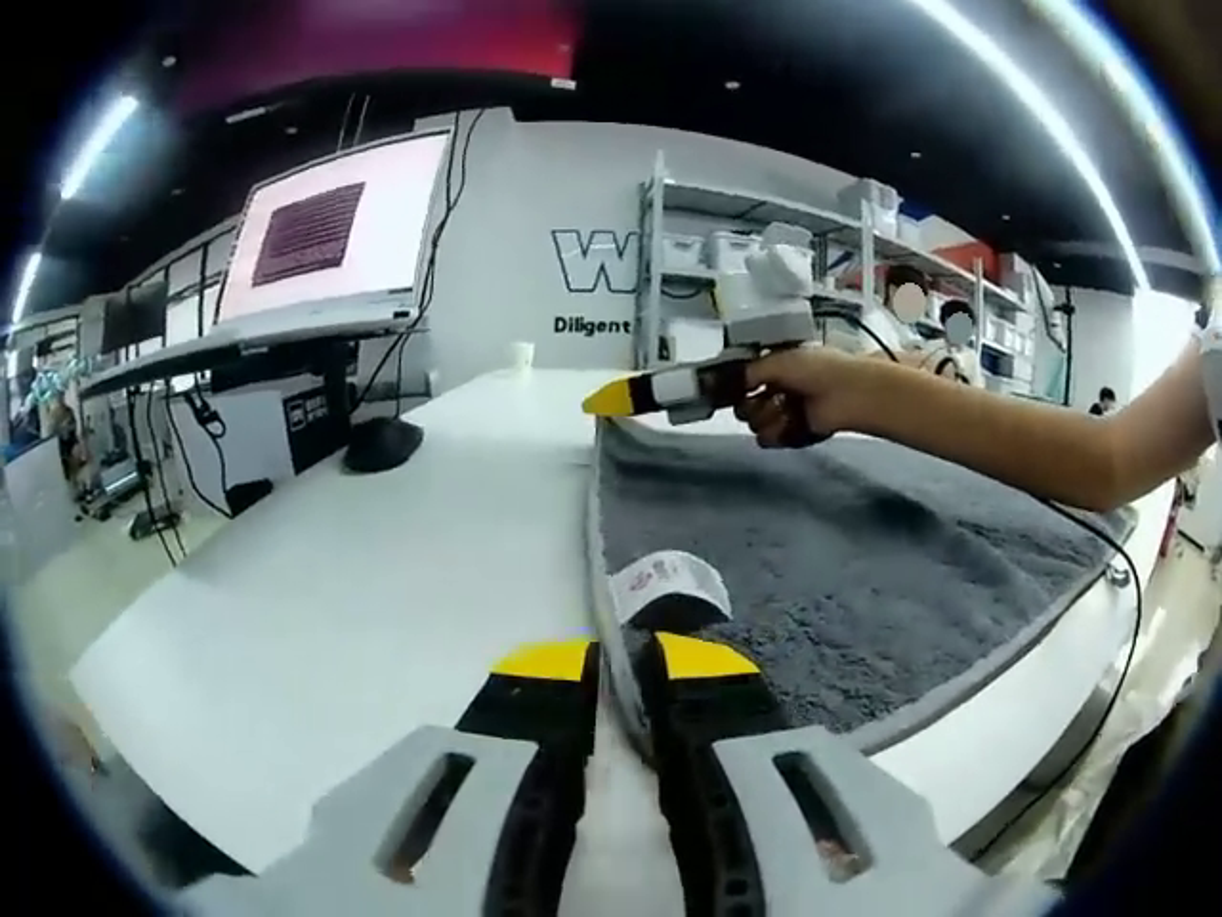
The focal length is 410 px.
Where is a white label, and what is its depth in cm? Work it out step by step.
Position in the image: (659, 574)
Endpoints: (612, 589), (722, 583)
Size in the image = sqrt((722 - 612)^2 + (589 - 583)^2) = 110 px
Real size: about 4.0 cm
Depth = focal length * real size / size in the image = 410 * 4.0 / 110 = 14.9 cm
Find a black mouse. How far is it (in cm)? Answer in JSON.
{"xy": [384, 444], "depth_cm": 30.5}
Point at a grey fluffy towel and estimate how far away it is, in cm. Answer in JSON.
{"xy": [892, 577], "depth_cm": 15.6}
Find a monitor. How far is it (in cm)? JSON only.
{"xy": [333, 230], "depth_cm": 32.1}
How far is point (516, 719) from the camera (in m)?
0.07
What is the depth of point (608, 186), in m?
2.77
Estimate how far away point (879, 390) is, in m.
0.20
